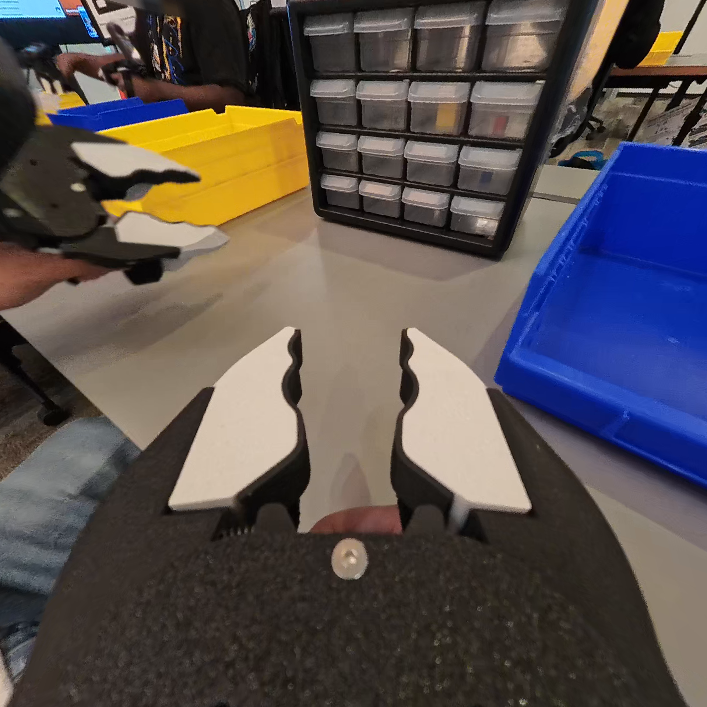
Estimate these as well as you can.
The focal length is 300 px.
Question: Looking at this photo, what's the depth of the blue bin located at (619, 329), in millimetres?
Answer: 259 millimetres

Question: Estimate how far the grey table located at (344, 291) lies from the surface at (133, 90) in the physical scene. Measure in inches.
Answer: 50.5 inches

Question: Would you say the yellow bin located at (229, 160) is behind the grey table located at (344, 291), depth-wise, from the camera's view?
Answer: Yep

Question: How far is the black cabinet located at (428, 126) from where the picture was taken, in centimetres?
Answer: 29.8 centimetres

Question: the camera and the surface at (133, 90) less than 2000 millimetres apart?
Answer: Yep

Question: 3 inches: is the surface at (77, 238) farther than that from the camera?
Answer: Yep

